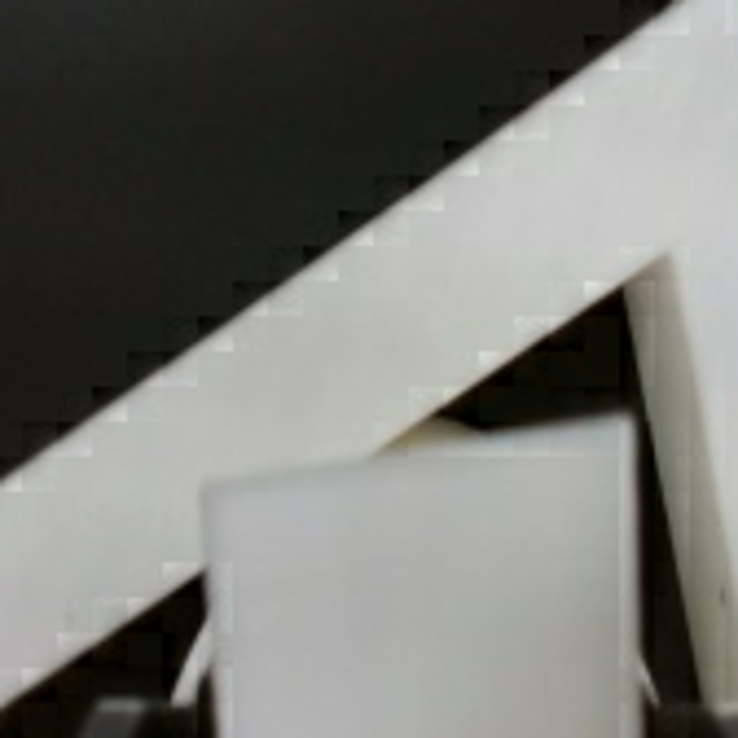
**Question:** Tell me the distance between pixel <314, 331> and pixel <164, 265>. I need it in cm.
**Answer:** About 4.6 centimetres

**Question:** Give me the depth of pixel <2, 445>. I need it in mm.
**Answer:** About 150 millimetres

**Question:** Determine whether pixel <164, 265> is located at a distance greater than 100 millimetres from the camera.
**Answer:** Yep

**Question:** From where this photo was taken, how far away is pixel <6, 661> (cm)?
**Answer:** About 12.2 centimetres

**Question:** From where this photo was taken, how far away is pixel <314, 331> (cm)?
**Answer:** About 11.7 centimetres

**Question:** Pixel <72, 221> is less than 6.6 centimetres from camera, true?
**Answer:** Nope

